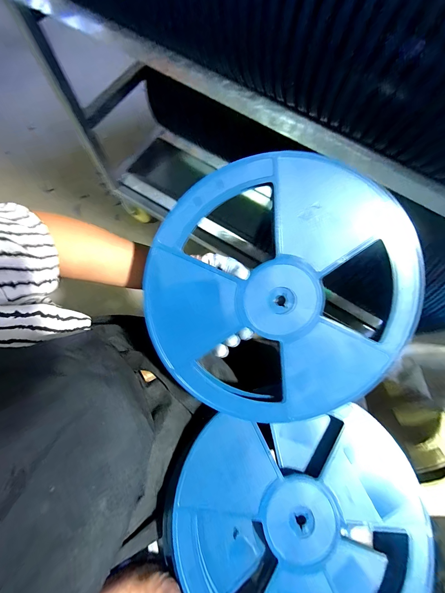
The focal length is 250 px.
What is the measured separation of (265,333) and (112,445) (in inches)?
7.97

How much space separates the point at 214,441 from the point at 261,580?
0.556 ft

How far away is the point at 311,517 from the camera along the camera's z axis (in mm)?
319

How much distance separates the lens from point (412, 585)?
302 millimetres

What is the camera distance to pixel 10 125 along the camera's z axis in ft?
3.688

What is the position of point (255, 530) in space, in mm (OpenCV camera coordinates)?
(43, 305, 319)

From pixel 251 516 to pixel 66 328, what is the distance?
1.087ft

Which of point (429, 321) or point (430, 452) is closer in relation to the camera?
point (430, 452)

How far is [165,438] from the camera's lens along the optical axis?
34.1 centimetres

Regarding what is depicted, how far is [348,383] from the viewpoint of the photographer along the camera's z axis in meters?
0.321

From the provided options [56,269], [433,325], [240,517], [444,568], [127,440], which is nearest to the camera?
[127,440]

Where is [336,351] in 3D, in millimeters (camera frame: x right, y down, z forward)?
(145, 70, 313)

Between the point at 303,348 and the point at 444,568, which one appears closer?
the point at 303,348

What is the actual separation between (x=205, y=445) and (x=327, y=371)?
0.196 meters

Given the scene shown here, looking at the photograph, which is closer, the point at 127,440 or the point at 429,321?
the point at 127,440

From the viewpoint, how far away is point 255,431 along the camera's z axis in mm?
348

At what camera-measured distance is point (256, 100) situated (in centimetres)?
38.1

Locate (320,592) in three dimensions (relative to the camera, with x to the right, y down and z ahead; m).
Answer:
(0.118, 0.357, 0.296)

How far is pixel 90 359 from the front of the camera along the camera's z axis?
248 millimetres

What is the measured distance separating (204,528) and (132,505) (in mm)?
120

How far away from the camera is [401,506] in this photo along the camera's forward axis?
0.326 meters

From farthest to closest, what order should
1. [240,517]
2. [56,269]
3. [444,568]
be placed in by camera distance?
[444,568] → [240,517] → [56,269]

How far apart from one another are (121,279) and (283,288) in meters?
0.219
